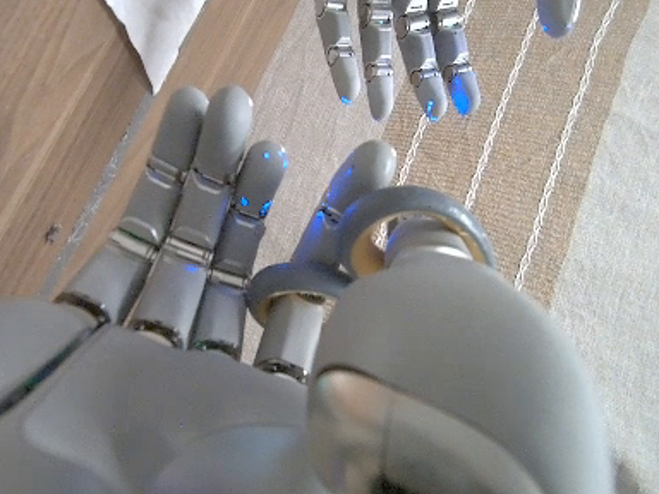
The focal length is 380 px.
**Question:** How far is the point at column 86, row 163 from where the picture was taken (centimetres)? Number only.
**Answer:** 26.7

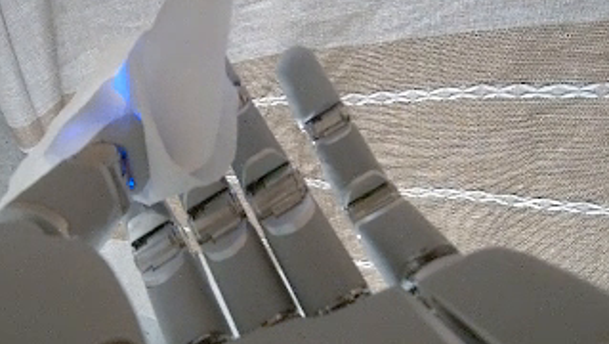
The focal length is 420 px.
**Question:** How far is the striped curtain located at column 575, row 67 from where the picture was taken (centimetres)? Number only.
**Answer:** 42.7

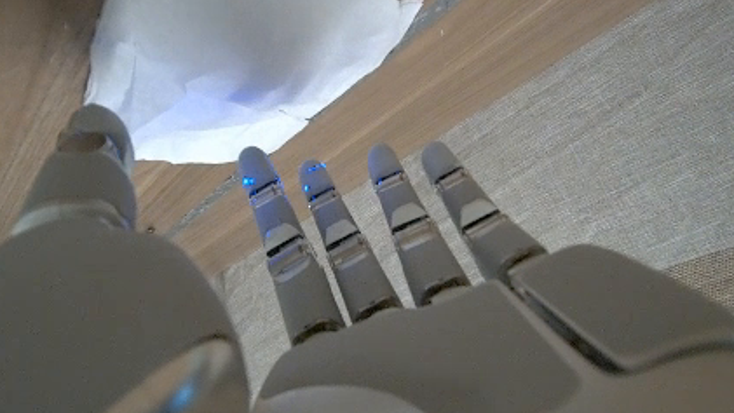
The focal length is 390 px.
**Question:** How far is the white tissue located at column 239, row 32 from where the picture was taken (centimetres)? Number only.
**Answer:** 14.7

